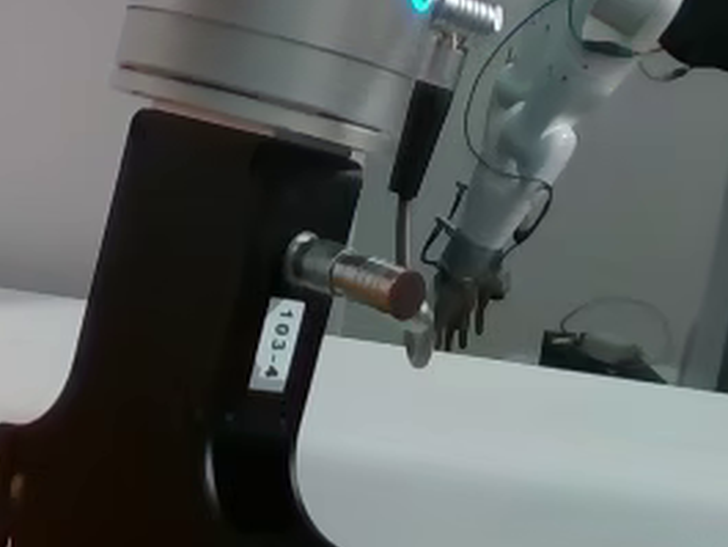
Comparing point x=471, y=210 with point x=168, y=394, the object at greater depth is point x=471, y=210.
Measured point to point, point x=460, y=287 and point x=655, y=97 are 394mm apart.
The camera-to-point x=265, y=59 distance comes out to 273mm.
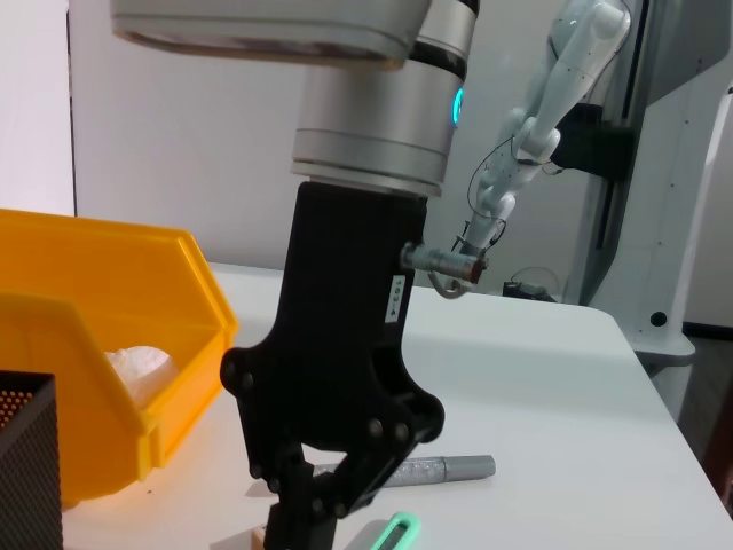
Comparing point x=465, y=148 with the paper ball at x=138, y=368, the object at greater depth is point x=465, y=148.
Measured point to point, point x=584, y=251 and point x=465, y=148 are 487mm apart.
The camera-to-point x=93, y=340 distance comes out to 322mm.
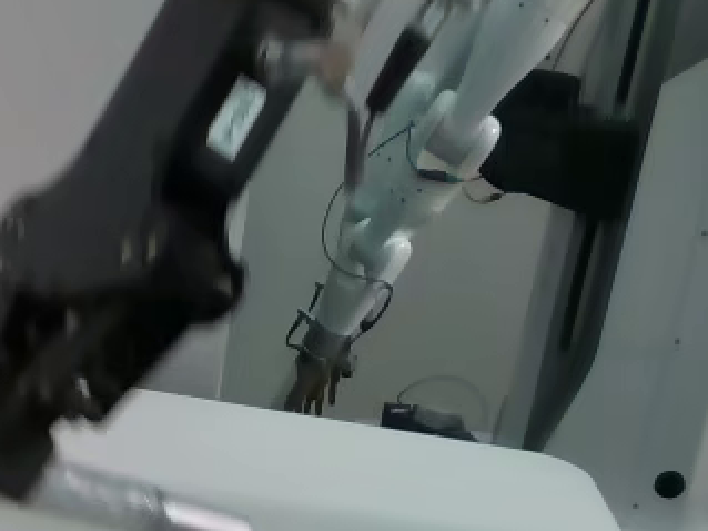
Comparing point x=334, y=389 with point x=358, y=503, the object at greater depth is point x=334, y=389.
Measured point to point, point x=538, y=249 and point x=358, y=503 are 1623mm apart.
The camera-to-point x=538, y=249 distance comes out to 2225mm.
